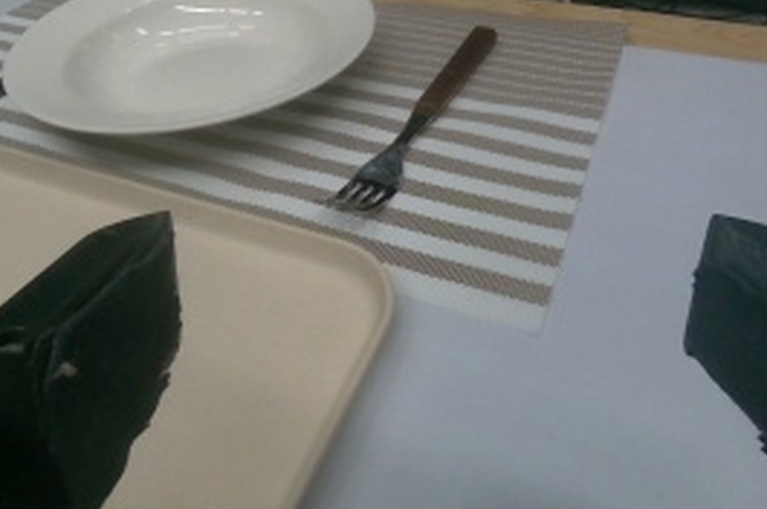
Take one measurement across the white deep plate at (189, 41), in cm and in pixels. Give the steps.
Physical span ≈ 20.9 cm
Opposite edges: (3, 80), (374, 13)
Span in pixels = √((374 - 3)² + (80 - 13)²) = 377 px
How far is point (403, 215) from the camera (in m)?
0.291
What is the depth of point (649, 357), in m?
0.227
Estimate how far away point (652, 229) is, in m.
0.274
